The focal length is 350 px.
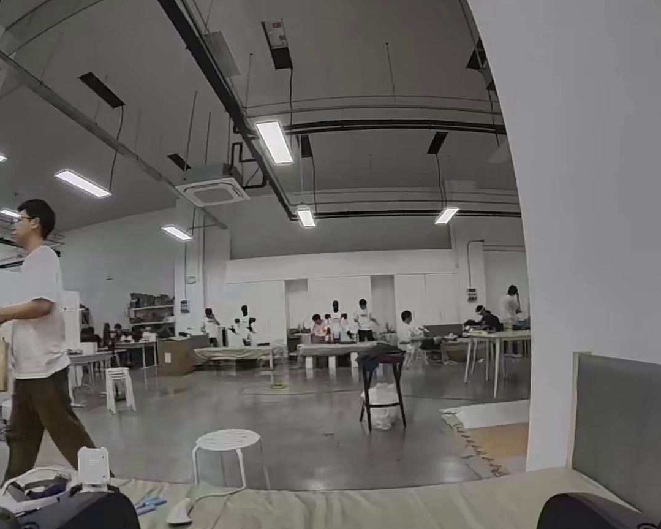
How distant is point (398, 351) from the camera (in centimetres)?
309.3

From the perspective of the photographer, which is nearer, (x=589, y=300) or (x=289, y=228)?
(x=589, y=300)

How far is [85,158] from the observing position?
6.96 meters

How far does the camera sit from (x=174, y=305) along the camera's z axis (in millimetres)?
8391

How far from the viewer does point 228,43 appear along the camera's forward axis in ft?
16.19

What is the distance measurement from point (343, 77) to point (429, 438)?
6.08 m

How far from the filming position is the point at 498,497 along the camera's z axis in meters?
0.74

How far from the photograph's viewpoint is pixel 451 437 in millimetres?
2512

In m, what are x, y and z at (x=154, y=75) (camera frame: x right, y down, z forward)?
(-3.091, -3.514, 5.263)

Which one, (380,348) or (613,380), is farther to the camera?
(380,348)

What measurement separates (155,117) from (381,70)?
4.61 m

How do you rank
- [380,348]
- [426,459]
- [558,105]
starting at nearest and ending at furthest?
[558,105], [426,459], [380,348]

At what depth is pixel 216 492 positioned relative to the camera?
0.88m

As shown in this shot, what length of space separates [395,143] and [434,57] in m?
3.24

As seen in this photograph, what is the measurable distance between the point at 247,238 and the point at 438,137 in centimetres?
540.5

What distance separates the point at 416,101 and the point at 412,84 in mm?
459

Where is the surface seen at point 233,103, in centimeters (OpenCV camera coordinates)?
(-119.0, -204.0, 401.0)

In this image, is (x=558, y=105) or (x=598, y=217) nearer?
(x=598, y=217)

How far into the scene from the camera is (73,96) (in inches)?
201.69

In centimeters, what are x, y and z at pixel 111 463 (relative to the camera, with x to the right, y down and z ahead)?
(-173.9, 144.4, 204.5)

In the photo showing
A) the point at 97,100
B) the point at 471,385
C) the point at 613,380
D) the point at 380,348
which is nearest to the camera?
the point at 613,380

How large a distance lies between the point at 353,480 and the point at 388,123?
4.62 meters

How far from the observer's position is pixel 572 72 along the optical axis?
3.077 ft
